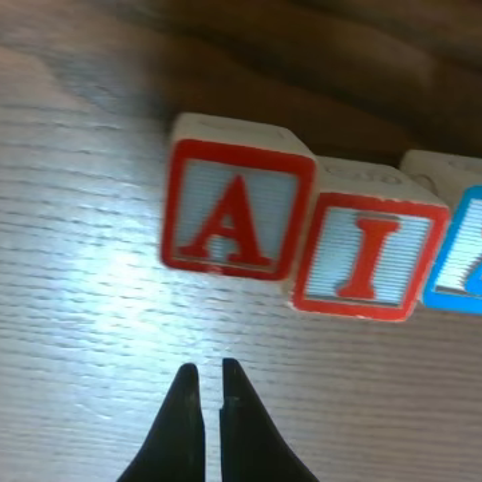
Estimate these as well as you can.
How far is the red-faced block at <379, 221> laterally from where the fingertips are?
Looks like 3.8 centimetres right.
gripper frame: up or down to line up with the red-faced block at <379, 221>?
Move the gripper up.
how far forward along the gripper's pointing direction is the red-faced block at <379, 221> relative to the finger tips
About 1.2 centimetres.
